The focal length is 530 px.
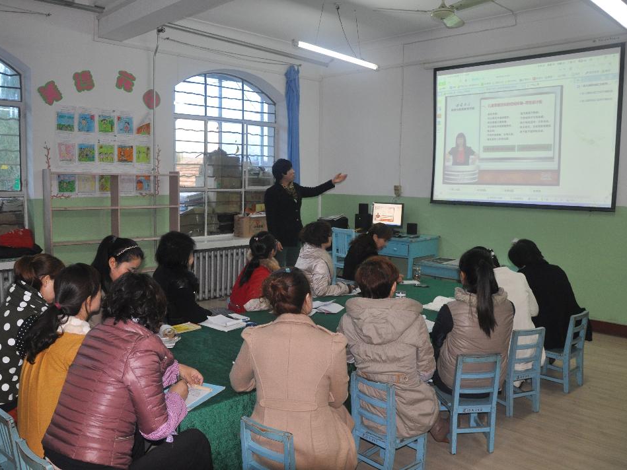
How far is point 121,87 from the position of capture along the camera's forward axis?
579cm

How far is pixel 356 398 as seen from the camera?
2.60 metres

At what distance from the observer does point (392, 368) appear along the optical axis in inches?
101

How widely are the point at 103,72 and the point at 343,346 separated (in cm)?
484

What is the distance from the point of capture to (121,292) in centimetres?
191

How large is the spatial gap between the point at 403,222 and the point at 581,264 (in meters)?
2.23

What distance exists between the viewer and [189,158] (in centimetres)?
672

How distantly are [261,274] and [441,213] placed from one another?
3.66 metres

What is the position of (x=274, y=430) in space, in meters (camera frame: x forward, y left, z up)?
(1.84, 0.14, -0.68)

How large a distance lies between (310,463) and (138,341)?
79 cm

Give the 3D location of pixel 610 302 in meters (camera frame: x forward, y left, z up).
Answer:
(5.53, -3.04, -0.69)

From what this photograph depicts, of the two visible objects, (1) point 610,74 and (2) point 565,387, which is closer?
(2) point 565,387

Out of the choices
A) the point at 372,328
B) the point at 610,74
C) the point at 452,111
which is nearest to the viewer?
the point at 372,328

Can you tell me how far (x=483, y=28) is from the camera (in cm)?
614

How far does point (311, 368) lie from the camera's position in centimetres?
198

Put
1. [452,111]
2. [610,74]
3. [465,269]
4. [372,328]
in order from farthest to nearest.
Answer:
[452,111]
[610,74]
[465,269]
[372,328]

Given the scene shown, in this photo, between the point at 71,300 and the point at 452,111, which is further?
the point at 452,111

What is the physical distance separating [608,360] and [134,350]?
4475 millimetres

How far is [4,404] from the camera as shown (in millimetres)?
2299

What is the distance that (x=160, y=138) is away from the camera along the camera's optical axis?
6182mm

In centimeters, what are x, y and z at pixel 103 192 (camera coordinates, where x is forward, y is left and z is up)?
(578, 231, 47)

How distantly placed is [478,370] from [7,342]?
2.38 m

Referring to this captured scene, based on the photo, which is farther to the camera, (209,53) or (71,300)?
(209,53)
